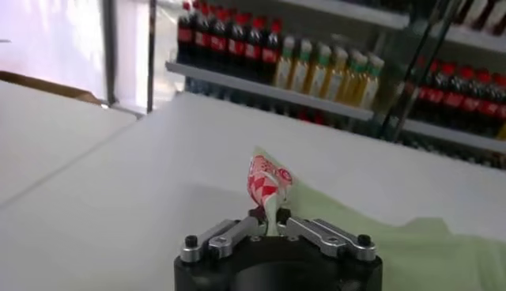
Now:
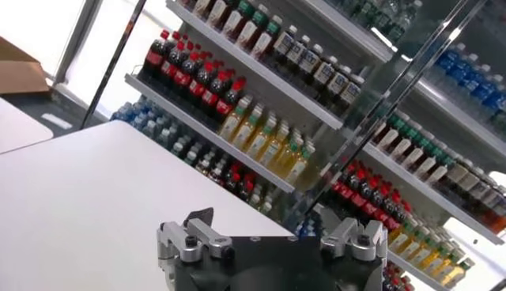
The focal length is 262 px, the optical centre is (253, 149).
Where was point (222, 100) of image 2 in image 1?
[266, 48]
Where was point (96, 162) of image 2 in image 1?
[186, 130]
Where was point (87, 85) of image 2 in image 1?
[136, 96]
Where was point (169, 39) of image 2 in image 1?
[191, 10]
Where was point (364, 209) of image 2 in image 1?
[464, 106]
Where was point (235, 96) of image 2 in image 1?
[277, 40]
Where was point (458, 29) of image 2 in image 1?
out of view
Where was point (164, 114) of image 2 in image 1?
[214, 88]
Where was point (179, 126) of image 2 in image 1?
[231, 94]
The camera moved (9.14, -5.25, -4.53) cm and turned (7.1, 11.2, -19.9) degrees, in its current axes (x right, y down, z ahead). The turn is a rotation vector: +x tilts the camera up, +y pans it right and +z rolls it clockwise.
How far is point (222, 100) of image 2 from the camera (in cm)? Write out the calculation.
In image 1: (266, 48)
Lens distortion: small
Corrected for the turn = (266, 48) rotated by (-7.1, -11.2, 19.9) degrees = (243, 85)
Disparity in x = 243 - 222 = 21 px
Pixels from centre = 243 - 253 = -10 px
Depth = (focal length × move right - pixels from centre × move ahead) / disparity = (262 × 9.14 - (-10) × (-4.53)) / 21 = (2394.68 - 45.3) / 21 = 2349.38 / 21 = 111.9 cm
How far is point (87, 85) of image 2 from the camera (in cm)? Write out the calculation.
In image 1: (136, 96)
Lens distortion: small
Corrected for the turn = (136, 96) rotated by (-7.1, -11.2, 19.9) degrees = (96, 76)
Disparity in x = 96 - 87 = 9 px, too small to triangulate
Depth ≈ 178.2 cm
